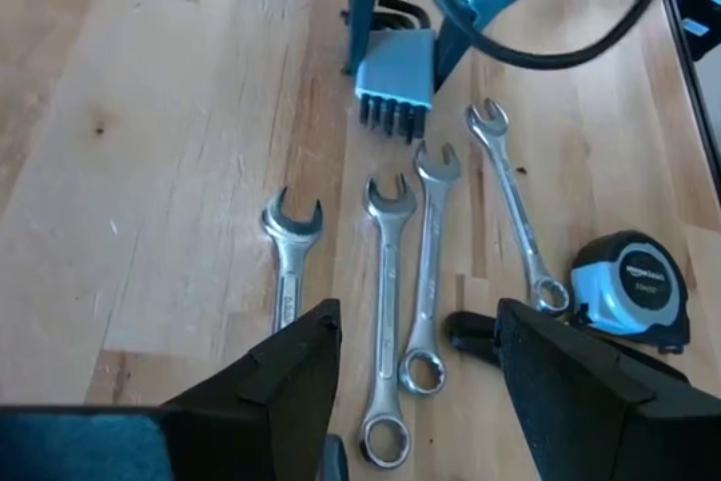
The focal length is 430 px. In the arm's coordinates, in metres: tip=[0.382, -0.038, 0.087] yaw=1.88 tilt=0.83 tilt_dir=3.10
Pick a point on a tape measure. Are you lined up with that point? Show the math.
Tape measure: pixel (630, 294)
Going straight down, the gripper lands at: (335, 369)
Error right in the picture ≈ 0.155 m
Error up in the picture ≈ 0.042 m
Picture right, in the arm's axes = (cos(yaw), sin(yaw)) = (cos(1.88), sin(1.88)) = (-0.304, 0.953)
Picture up, in the arm's axes = (-sin(yaw), cos(yaw)) = (-0.953, -0.304)
Move = error right × picture right + error up × picture up = 0.155 × (-0.304, 0.953) + 0.042 × (-0.953, -0.304) = (-0.087, 0.135) m
Target = tip + move = (0.382, -0.038) + (-0.087, 0.135) = (0.295, 0.097) m
Distance to move = √((-0.087)² + 0.135²) = 0.161 m
Lined up (within 0.02 m)? 0.161 ≥ 0.02, so no
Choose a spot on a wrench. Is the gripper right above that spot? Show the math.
Wrench: pixel (548, 295)
Going straight down, the gripper lands at: (335, 369)
Error right in the picture ≈ 0.123 m
Error up in the picture ≈ 0.046 m
Picture right, in the arm's axes = (cos(yaw), sin(yaw)) = (cos(1.88), sin(1.88)) = (-0.304, 0.953)
Picture up, in the arm's axes = (-sin(yaw), cos(yaw)) = (-0.953, -0.304)
Move = error right × picture right + error up × picture up = 0.123 × (-0.304, 0.953) + 0.046 × (-0.953, -0.304) = (-0.081, 0.103) m
Target = tip + move = (0.382, -0.038) + (-0.081, 0.103) = (0.301, 0.065) m
Distance to move = √((-0.081)² + 0.103²) = 0.131 m
Lined up (within 0.02 m)? 0.131 ≥ 0.02, so no
